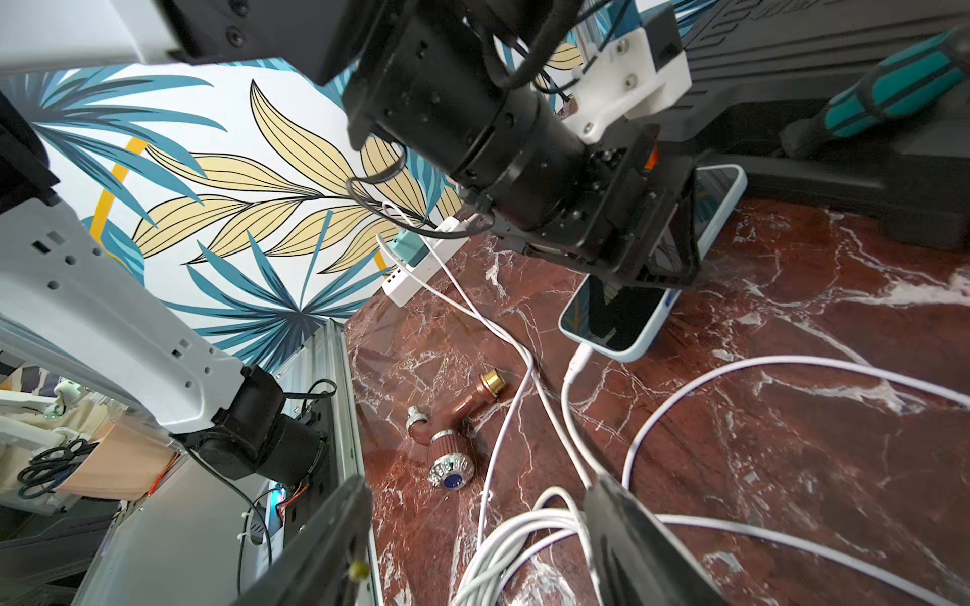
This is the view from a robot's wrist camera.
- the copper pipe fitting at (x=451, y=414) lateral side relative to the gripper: left
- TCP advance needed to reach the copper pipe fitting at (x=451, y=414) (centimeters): 17.8
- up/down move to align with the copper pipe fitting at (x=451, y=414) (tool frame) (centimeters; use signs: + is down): 14.7
